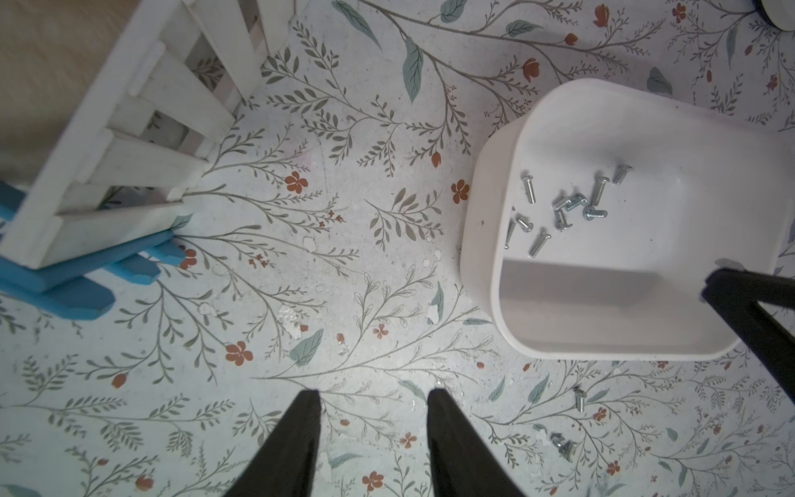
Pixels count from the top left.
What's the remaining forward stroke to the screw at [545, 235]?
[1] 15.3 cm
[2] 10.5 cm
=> 1
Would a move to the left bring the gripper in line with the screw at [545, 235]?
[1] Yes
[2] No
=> 2
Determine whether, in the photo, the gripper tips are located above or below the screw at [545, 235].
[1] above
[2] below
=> 2
